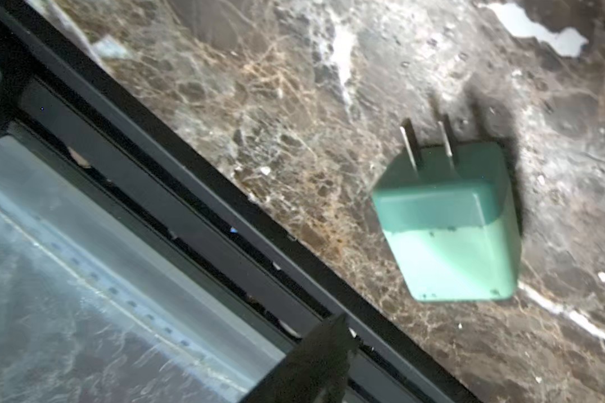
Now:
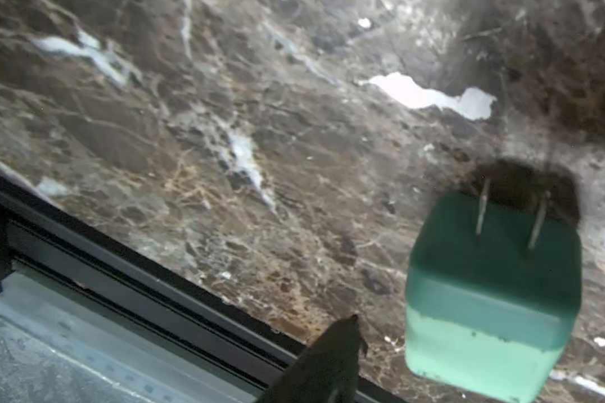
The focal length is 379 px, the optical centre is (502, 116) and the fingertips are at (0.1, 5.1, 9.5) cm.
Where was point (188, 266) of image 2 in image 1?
[226, 155]
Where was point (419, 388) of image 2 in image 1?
[418, 314]
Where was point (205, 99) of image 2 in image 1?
out of view
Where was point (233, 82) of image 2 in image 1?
out of view
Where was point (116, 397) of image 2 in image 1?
[68, 298]
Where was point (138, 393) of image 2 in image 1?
[102, 293]
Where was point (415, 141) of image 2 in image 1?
[507, 66]
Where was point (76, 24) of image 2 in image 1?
out of view
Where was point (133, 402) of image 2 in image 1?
[90, 304]
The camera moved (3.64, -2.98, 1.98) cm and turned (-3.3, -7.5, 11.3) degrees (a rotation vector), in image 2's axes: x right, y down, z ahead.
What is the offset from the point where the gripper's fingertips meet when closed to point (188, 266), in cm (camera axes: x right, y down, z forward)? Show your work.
In image 1: (226, 155)
Lens distortion: small
Without the rotation = (226, 155) rotated by (3.3, 7.5, -11.3) degrees = (307, 175)
Parallax in x = 307 - 188 = 119 px
Pixels from centre = 307 - 502 = -195 px
Depth = (focal length * move right - pixels from centre * move ahead) / parallax = (379 * 3.64 - (-195) * 1.98) / 119 = (1379.56 - (-386.1)) / 119 = 1765.66 / 119 = 14.8 cm
Right of the camera: about -12.3 cm
Down from the camera: about 5.5 cm
Offset = (right, down, depth) - fingertips = (-12.3, 5.5, 14.8) - (0.1, 5.1, 9.5) = (-12.4, 0.4, 5.3) cm
Between the fingers? no
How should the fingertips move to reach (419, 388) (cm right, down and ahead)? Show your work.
In image 1: (418, 314)
Lens distortion: small
Without the rotation = (418, 314) rotated by (3.3, 7.5, -11.3) degrees = (507, 292)
Parallax in y = 292 - 388 = -96 px
Pixels from centre = 292 - 116 = 176 px
Depth = (focal length * move down - pixels from centre * move ahead) / parallax = (379 * (-2.98) - 176 * 1.98) / (-96) = (-1129.42 - 348.48) / (-96) = -1477.9 / (-96) = 15.4 cm
Right of the camera: about -3.4 cm
Down from the camera: about 10.3 cm
Offset = (right, down, depth) - fingertips = (-3.4, 10.3, 15.4) - (0.1, 5.1, 9.5) = (-3.5, 5.2, 5.9) cm
Between the fingers? no
